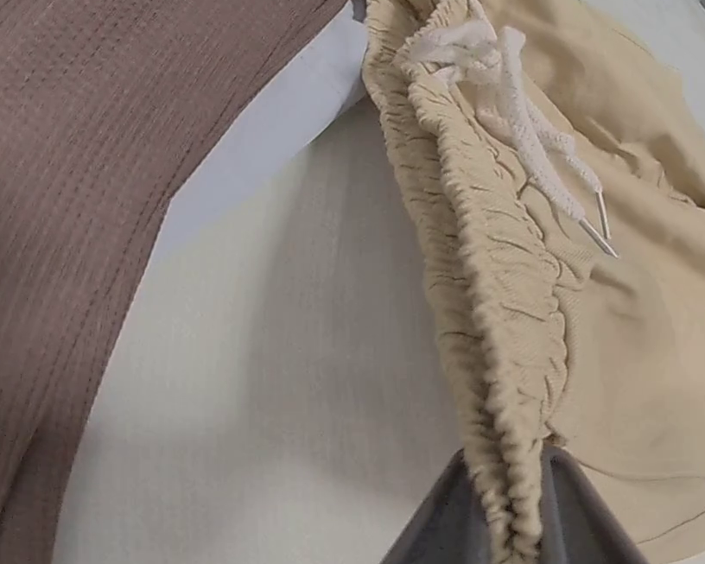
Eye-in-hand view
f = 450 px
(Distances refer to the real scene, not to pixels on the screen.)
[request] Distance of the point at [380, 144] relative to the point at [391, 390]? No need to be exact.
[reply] 9 cm
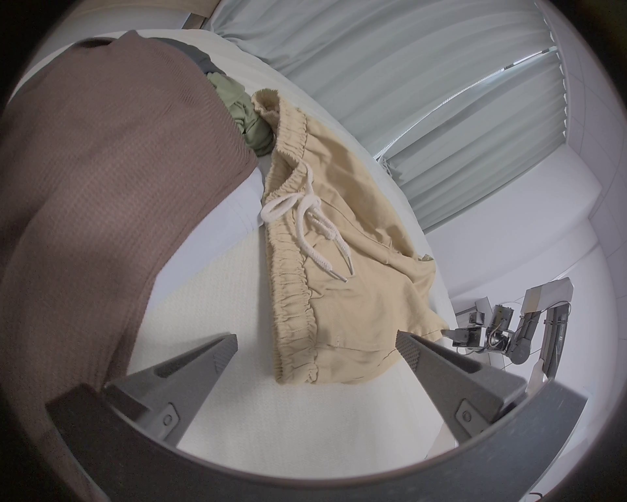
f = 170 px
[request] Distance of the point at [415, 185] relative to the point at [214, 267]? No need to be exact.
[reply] 181 cm
